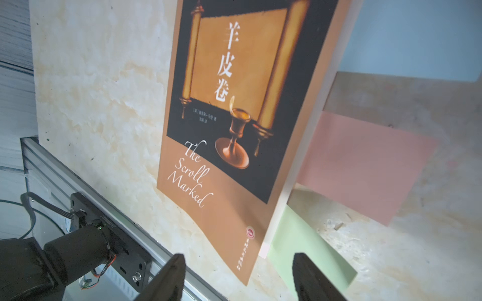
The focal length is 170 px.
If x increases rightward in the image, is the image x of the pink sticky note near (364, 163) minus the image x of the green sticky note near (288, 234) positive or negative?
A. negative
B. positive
B
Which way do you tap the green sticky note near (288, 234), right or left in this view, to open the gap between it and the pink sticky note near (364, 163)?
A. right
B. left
B
